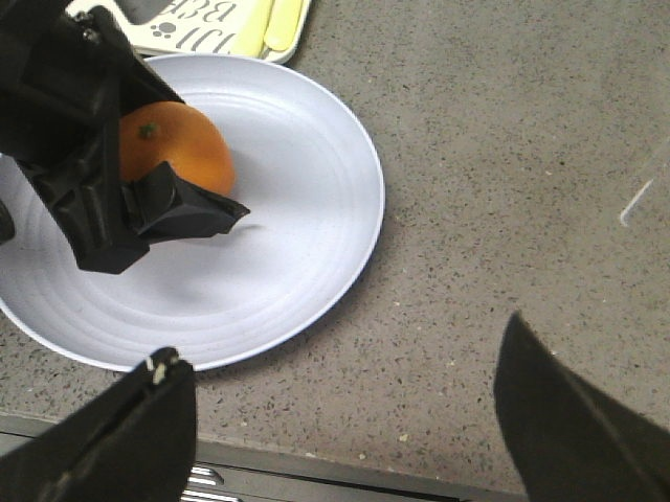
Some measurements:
(1) Which is closer to where the photo was taken from, point (22, 469) or point (533, 129)?
Solution: point (22, 469)
(2) Along the viewing direction, how far away is point (573, 384), in cm?
Solution: 9.0 cm
(3) distance camera point (324, 120)
[cm]
Solution: 34.5 cm
(4) Is point (373, 197) more than 20 cm from where the picture was taken? Answer yes or no.
Solution: yes
(5) Estimate how far from the lens point (581, 152) is. [cm]
Solution: 36.9 cm
